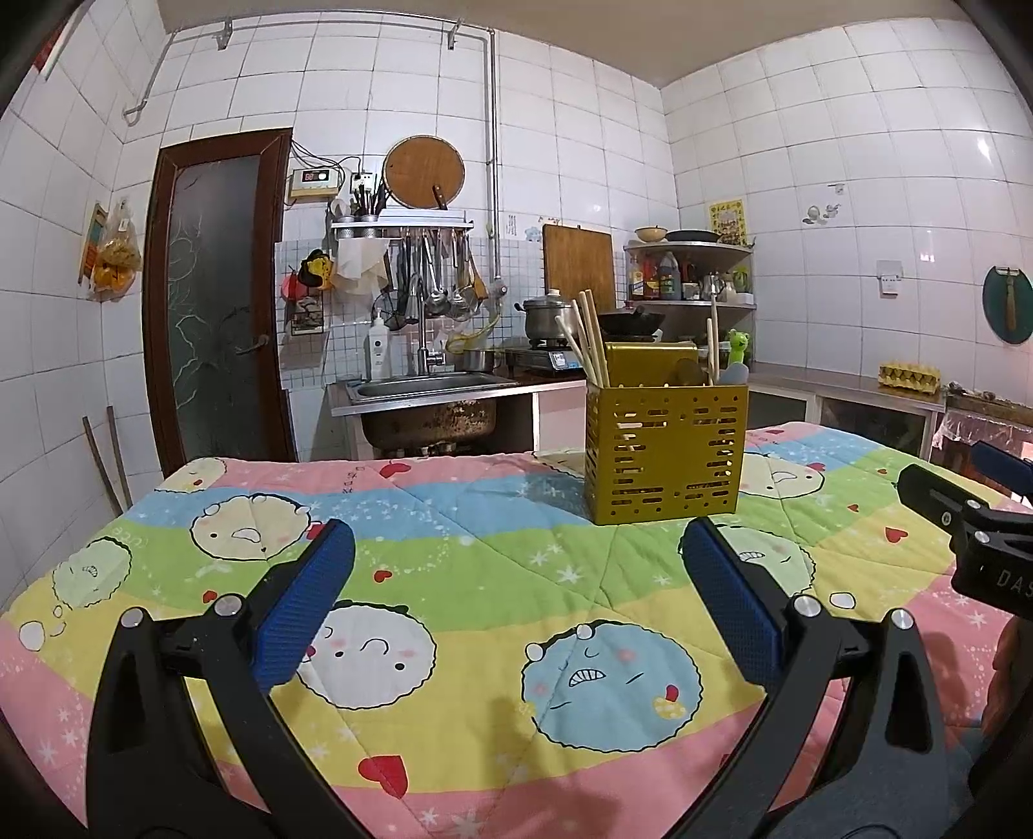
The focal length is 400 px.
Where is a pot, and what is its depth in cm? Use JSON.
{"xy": [540, 324], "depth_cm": 149.4}
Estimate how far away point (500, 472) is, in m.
0.470
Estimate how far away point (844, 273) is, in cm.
137.9
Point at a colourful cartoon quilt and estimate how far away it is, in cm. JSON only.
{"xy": [514, 668], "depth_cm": 18.9}
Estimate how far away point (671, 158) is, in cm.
216.2
